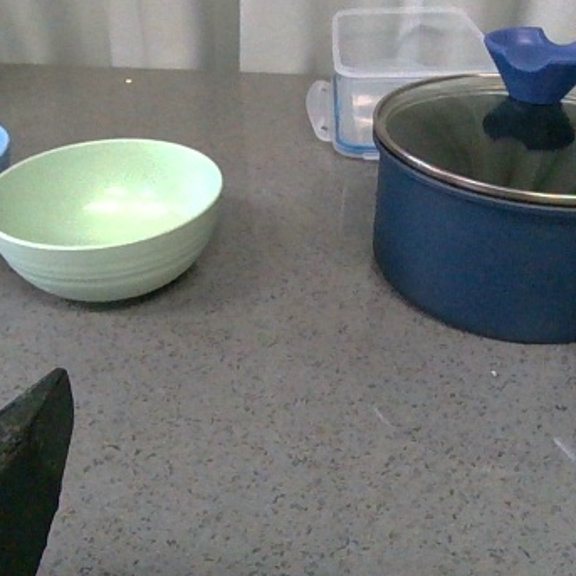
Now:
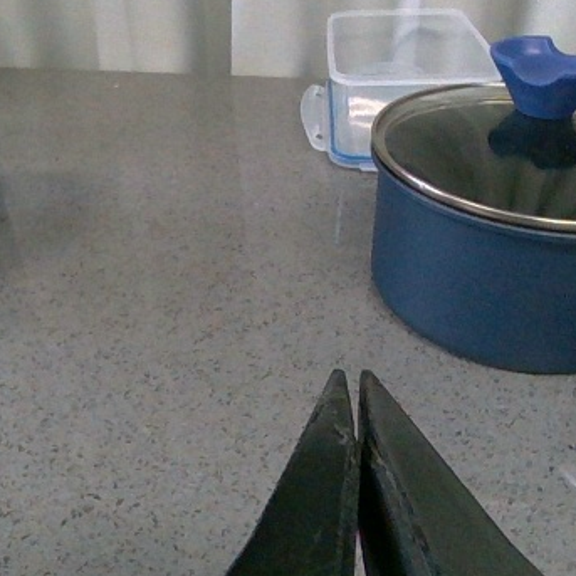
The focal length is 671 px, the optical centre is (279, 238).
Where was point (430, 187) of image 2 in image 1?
[428, 165]
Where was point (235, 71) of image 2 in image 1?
[244, 67]
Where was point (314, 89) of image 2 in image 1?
[320, 85]
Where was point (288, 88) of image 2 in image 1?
[294, 83]
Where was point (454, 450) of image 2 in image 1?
[448, 409]
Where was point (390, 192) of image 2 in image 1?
[390, 172]
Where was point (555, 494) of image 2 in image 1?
[541, 448]
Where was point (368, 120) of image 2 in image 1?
[371, 109]
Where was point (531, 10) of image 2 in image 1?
[531, 10]
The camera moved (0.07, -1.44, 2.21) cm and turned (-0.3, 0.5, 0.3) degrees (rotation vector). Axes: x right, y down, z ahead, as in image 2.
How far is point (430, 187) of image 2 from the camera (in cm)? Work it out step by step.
Same point in image 1: (428, 165)
Lens distortion: small
Corrected for the turn = (428, 165) rotated by (0.3, -0.5, -0.3) degrees = (422, 161)
Disparity in y = 161 − 187 = -26 px
Pixels from centre = 161 − 238 = -77 px
Depth = (focal length × move down − pixels from centre × move ahead) ÷ disparity = (671 × (-1.44) − (-77) × 2.21) ÷ (-26) = (-966.24 − (-170.17)) ÷ (-26) = -796.07 ÷ (-26) = 30.6 cm
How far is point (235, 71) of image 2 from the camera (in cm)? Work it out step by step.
Same point in image 1: (244, 67)
Lens distortion: small
Corrected for the turn = (244, 67) rotated by (0.3, -0.5, -0.3) degrees = (237, 63)
Disparity in y = 63 − 71 = -8 px, too small to triangulate
Depth ≈ 73.9 cm
